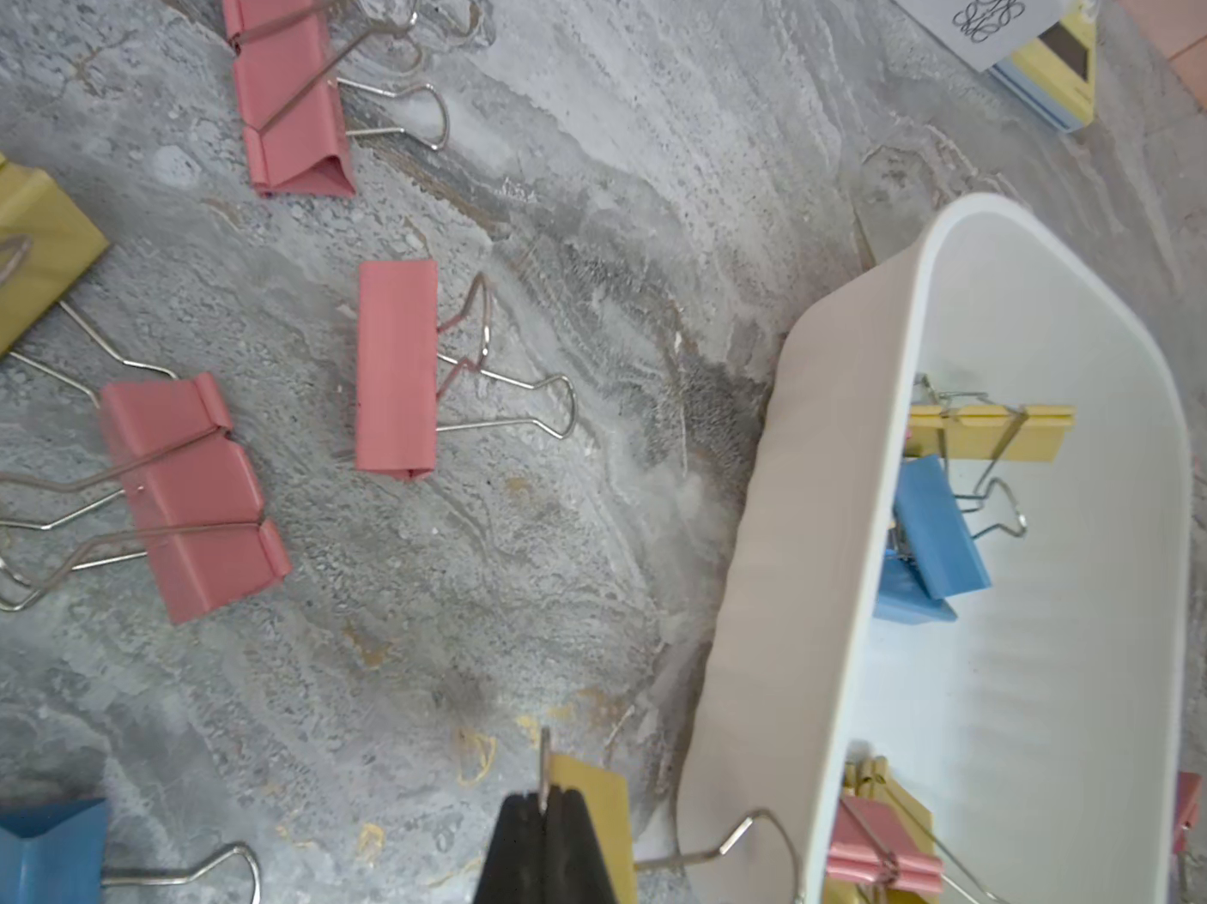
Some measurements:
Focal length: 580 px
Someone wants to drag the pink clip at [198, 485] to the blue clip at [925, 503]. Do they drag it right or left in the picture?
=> right
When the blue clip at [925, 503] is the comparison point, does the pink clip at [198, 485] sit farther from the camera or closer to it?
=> closer
